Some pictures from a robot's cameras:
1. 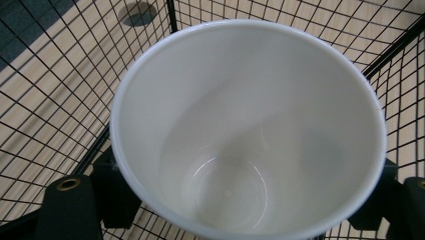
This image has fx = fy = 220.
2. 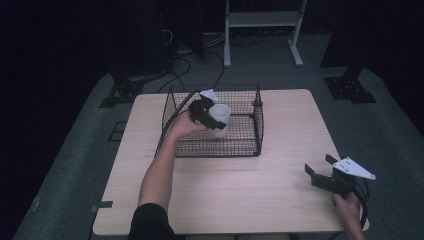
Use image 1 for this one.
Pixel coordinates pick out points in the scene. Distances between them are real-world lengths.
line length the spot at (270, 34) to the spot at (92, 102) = 21.1 cm
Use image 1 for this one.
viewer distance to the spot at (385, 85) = 24.8 cm
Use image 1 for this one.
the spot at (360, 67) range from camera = 26.0 cm
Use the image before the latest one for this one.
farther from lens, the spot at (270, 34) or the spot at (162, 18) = The spot at (162, 18)
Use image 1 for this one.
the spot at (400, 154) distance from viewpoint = 21.2 cm
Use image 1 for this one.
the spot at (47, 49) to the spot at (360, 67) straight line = 37.1 cm
